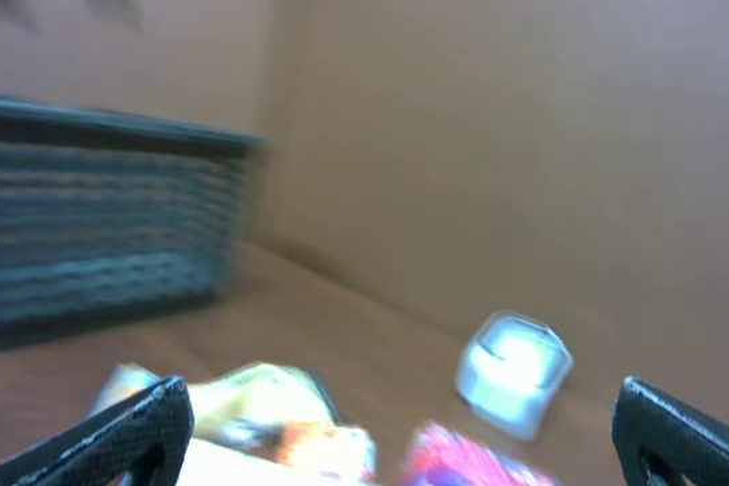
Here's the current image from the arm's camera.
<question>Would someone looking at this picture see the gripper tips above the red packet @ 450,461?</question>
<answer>yes</answer>
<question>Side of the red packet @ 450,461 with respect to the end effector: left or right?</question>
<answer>right</answer>
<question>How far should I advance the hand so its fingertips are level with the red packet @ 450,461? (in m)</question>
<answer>approx. 0.17 m</answer>
